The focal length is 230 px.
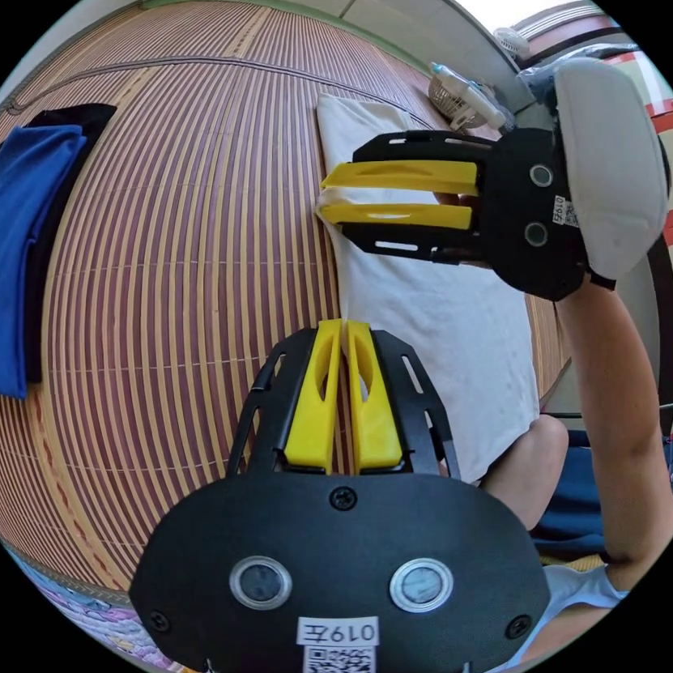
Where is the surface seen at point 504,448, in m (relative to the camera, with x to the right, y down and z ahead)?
(0.435, 0.297, 0.462)

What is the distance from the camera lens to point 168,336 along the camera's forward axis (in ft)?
0.579

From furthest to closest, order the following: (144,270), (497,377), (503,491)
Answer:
(503,491)
(497,377)
(144,270)

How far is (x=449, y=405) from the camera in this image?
1.138 feet

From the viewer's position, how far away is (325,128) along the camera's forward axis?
0.264 meters

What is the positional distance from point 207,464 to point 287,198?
1.002 feet

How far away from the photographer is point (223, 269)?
0.206 metres

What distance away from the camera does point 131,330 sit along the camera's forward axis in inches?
6.28

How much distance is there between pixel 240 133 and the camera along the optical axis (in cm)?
21.9

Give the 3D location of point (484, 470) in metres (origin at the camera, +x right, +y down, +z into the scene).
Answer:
(0.340, 0.314, 0.411)

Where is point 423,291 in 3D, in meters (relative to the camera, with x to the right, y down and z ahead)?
(0.130, -0.066, 0.321)

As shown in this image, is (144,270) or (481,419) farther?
(481,419)

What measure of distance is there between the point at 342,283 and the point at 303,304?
54mm

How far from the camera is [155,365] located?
0.169m

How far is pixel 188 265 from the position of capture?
7.45 inches

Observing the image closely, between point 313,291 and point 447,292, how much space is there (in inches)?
9.47

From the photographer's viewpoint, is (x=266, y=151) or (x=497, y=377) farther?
(x=497, y=377)

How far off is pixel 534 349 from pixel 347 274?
0.736m

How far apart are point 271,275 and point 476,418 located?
456mm

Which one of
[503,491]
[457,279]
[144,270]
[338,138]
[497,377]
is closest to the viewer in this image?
[144,270]

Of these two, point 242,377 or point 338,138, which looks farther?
point 338,138

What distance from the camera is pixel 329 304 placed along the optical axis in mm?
255

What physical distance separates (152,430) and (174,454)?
30mm
